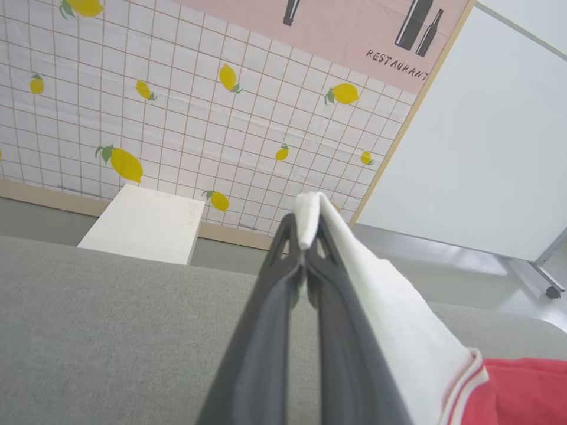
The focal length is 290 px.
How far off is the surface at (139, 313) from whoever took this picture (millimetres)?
~297 millimetres
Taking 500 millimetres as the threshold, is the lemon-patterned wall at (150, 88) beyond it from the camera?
yes
